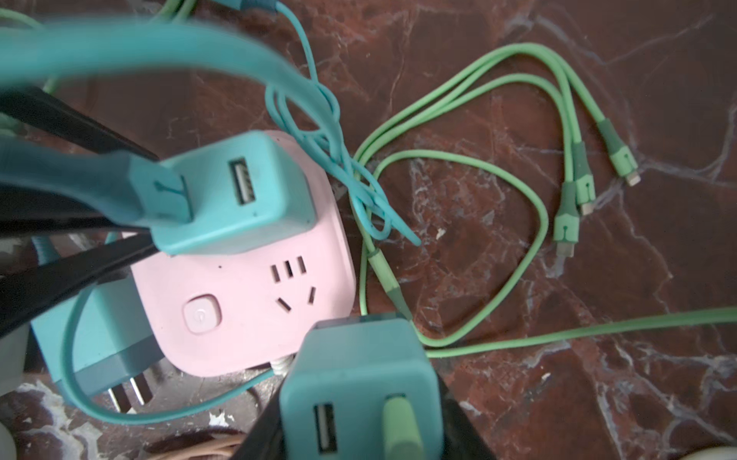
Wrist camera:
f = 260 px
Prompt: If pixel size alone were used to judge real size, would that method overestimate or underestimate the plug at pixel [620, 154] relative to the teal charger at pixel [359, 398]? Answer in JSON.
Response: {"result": "underestimate"}

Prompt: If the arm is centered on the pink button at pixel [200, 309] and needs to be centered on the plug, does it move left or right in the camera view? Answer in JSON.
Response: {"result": "right"}

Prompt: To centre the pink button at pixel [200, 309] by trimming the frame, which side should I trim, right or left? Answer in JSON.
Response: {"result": "right"}

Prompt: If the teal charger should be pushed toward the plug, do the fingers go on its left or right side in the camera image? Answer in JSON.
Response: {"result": "left"}

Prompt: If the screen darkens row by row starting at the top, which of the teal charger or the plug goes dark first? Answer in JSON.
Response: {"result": "the plug"}

